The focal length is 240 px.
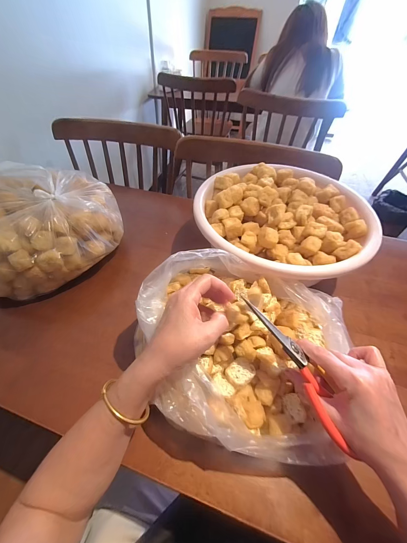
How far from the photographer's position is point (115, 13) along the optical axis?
1.05 meters

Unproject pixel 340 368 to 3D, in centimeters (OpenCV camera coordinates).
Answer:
(14.2, 10.1, 26.7)

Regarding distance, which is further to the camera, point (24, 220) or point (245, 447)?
point (24, 220)

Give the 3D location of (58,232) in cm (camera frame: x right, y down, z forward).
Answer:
(-25.4, -6.9, 38.8)

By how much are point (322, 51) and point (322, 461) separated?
1526mm

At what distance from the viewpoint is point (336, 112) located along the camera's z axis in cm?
110.0

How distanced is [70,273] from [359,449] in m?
0.47

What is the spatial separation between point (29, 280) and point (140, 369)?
0.29 meters

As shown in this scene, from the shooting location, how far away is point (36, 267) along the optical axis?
1.252ft

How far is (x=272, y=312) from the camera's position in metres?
0.38

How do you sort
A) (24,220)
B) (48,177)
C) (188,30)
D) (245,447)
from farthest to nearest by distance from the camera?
(188,30) → (48,177) → (24,220) → (245,447)

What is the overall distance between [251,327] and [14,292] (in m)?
0.42

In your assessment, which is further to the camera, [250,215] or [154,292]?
[250,215]

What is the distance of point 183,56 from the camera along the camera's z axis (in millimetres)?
1773

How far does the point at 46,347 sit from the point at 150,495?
0.34m

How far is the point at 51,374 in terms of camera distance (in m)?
0.37

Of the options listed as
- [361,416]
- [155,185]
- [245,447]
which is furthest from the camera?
[155,185]

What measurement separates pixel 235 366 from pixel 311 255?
0.24 metres

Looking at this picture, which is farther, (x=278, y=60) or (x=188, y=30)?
(x=188, y=30)

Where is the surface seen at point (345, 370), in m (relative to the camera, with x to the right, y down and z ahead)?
(0.145, 0.102, 0.262)

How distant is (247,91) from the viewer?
107.5 centimetres

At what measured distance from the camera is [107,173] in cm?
85.0

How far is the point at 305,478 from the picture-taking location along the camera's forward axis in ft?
1.04
